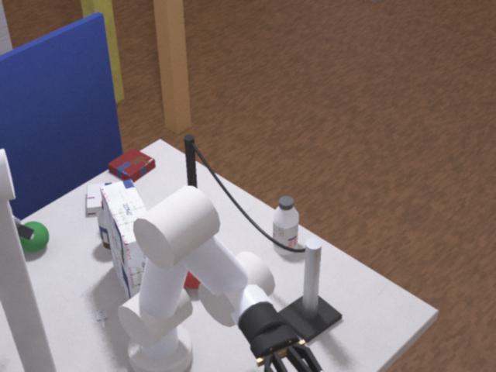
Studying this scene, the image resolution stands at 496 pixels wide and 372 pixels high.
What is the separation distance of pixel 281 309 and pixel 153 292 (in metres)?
0.349

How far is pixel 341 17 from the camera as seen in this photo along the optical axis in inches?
147.11

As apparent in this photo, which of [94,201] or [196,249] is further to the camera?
[94,201]

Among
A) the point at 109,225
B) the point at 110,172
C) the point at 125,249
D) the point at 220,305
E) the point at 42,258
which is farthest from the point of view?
the point at 110,172

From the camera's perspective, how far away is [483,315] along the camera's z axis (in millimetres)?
2355

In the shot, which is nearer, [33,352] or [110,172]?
[33,352]

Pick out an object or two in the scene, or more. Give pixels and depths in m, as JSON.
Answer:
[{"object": "box", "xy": [132, 165], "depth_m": 1.907}]

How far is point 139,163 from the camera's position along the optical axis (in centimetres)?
191.4

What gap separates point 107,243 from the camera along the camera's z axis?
169.7 centimetres

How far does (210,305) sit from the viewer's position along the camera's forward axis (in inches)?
53.94

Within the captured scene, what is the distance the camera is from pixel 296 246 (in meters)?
1.714

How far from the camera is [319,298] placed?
5.233 ft

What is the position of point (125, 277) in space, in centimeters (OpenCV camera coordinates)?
(-23.6, 17.7, 154.4)

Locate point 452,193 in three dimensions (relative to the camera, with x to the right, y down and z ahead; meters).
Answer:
(0.711, 0.026, 2.773)

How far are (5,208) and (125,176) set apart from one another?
91.5cm

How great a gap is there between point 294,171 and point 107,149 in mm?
886

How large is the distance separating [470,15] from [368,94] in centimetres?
85.7

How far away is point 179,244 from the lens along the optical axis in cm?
117.2
